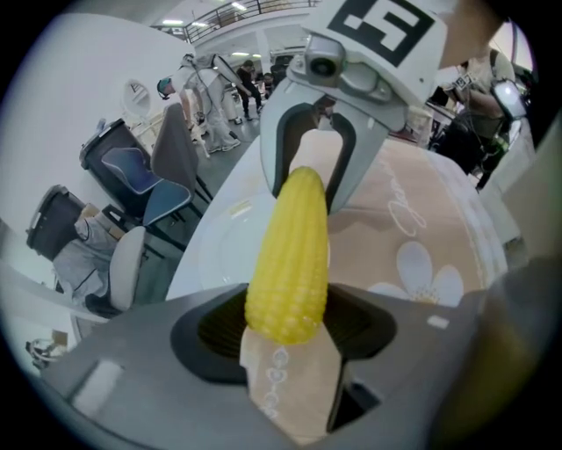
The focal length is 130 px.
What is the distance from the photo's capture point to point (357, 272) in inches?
5.10

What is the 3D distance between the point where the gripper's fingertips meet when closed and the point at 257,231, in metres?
0.080

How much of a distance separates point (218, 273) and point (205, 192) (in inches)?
44.13

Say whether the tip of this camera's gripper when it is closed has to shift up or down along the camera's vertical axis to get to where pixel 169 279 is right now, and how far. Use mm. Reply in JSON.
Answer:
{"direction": "down", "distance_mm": 445}

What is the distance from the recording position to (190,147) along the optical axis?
23.03 inches

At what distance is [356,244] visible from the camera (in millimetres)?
148

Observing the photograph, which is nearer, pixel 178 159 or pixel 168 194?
pixel 178 159

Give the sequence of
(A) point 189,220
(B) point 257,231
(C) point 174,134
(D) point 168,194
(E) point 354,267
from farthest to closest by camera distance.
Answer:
(A) point 189,220
(D) point 168,194
(C) point 174,134
(B) point 257,231
(E) point 354,267

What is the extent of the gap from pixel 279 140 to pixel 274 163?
2.1cm

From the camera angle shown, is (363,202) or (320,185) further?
(363,202)

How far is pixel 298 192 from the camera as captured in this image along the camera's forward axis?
10.0 cm

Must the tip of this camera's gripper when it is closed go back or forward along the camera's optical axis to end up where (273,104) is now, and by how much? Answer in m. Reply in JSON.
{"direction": "back", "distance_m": 0.022}

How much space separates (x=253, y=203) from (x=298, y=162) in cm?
13.2

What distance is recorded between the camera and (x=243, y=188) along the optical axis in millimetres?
225

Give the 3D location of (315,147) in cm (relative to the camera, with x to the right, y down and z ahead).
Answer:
(8.0, -16.7, 27.9)

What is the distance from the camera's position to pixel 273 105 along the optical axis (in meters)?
0.088

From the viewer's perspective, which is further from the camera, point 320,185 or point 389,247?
point 389,247

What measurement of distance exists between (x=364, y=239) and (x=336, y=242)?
3.8 cm

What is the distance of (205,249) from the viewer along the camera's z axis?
0.519ft

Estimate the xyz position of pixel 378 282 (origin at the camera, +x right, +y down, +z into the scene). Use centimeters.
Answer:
(10.8, 7.1, 12.0)

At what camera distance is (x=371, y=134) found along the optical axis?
0.252ft

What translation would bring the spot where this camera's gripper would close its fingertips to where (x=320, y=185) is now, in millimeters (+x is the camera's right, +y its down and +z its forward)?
(26, -84, 1)

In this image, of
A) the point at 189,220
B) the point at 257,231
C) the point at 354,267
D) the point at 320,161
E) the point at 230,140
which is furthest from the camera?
the point at 230,140

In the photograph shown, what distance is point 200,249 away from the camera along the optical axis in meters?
0.159

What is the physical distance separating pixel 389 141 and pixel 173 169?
779mm

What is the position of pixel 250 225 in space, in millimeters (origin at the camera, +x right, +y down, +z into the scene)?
(-41, 8, 175)

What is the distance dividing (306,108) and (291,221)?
0.094m
